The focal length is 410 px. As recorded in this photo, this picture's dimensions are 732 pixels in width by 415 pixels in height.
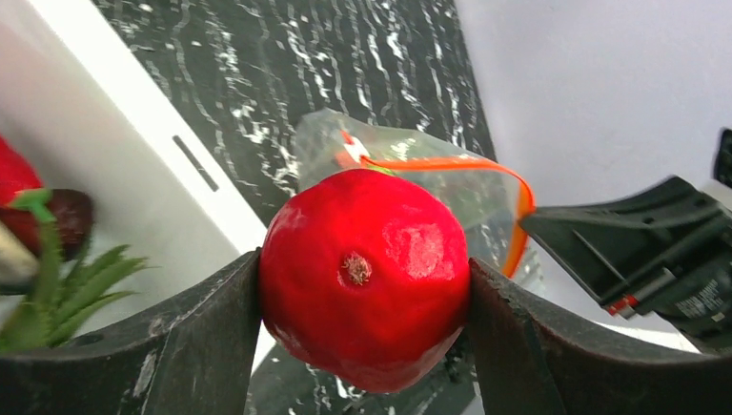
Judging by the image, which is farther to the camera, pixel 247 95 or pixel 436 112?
pixel 436 112

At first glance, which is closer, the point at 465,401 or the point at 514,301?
the point at 514,301

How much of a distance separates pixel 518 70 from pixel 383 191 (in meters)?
0.768

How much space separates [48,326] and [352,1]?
516 millimetres

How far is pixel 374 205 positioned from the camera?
11.8cm

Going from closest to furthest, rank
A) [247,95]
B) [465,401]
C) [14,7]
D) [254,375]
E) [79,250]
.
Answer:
[14,7]
[79,250]
[254,375]
[247,95]
[465,401]

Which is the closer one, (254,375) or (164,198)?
(164,198)

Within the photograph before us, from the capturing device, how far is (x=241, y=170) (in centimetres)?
40.9

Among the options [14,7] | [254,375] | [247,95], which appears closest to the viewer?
[14,7]

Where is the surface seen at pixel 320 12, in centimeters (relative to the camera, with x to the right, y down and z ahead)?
(-5.7, -24.7, 52.0)

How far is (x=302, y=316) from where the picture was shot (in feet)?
0.377

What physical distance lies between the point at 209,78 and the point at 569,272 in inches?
14.15

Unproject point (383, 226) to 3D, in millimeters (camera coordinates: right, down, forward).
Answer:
(5, 5, 113)

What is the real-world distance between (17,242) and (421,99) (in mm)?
543

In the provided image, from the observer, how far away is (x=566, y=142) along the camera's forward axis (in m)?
0.767

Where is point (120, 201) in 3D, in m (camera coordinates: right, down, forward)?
(-0.156, -0.004, 0.261)

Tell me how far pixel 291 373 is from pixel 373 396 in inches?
5.06

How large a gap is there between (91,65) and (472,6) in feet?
2.555

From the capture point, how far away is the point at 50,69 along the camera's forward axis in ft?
0.677

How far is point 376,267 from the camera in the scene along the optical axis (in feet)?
0.356

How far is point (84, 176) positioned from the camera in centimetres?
26.7

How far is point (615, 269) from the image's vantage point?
287 mm

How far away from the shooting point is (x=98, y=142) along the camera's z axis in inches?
9.05
